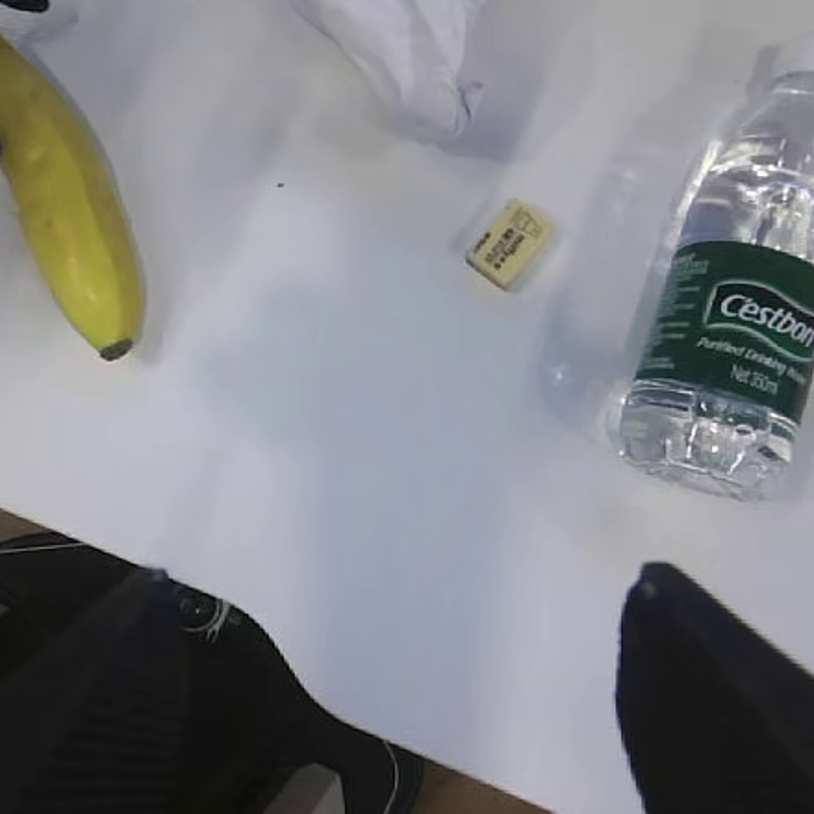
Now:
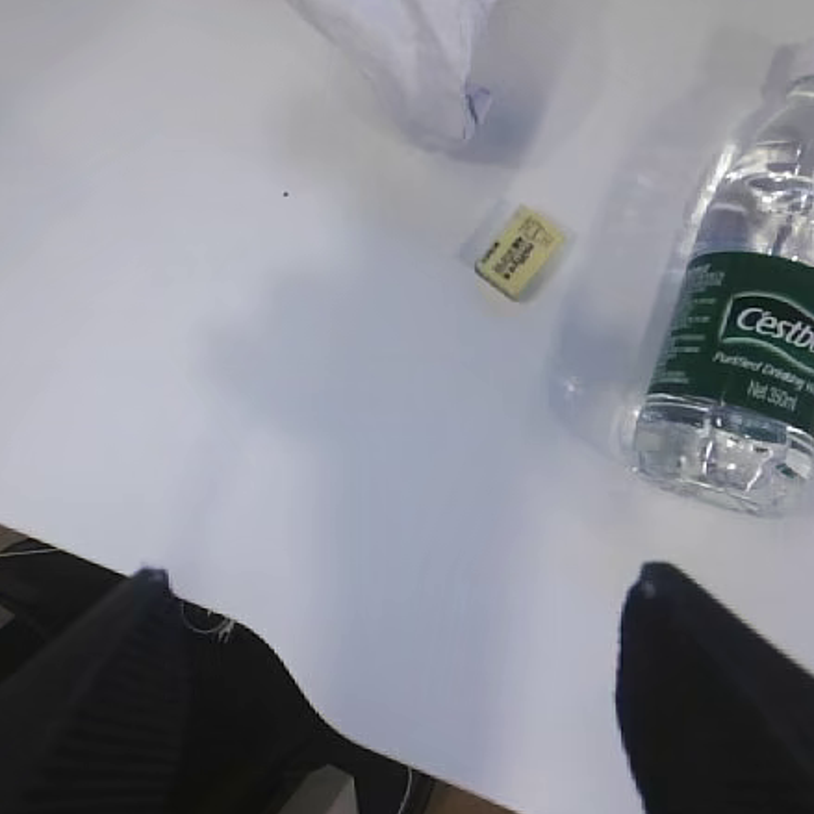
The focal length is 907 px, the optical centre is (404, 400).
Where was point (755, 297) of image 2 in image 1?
[739, 285]
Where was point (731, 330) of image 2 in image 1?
[715, 317]
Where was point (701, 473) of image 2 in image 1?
[686, 456]
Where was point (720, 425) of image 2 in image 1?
[704, 409]
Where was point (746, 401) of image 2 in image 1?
[729, 385]
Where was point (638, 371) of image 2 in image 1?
[625, 359]
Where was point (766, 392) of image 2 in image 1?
[749, 376]
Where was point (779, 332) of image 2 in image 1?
[761, 319]
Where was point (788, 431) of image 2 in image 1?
[770, 415]
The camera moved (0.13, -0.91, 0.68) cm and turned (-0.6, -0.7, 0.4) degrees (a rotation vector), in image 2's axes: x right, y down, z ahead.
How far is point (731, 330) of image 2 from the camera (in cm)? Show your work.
Same point in image 1: (715, 317)
Lens distortion: small
Corrected for the turn = (715, 317) rotated by (0.6, 0.7, -0.4) degrees = (727, 305)
Disparity in y = 305 − 330 = -25 px
Pixels from centre = 305 − 400 = -95 px
Depth = (focal length × move down − pixels from centre × move ahead) / disparity = (907 × (-0.91) − (-95) × 0.68) / (-25) = (-825.37 − (-64.6)) / (-25) = -760.77 / (-25) = 30.4 cm
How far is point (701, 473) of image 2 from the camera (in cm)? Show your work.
Same point in image 1: (686, 456)
Lens distortion: small
Corrected for the turn = (686, 456) rotated by (0.6, 0.7, -0.4) degrees = (698, 445)
Disparity in y = 445 − 473 = -28 px
Pixels from centre = 445 − 400 = 45 px
Depth = (focal length × move down − pixels from centre × move ahead) / disparity = (907 × (-0.91) − 45 × 0.68) / (-28) = (-825.37 − 30.6) / (-28) = -855.97 / (-28) = 30.6 cm
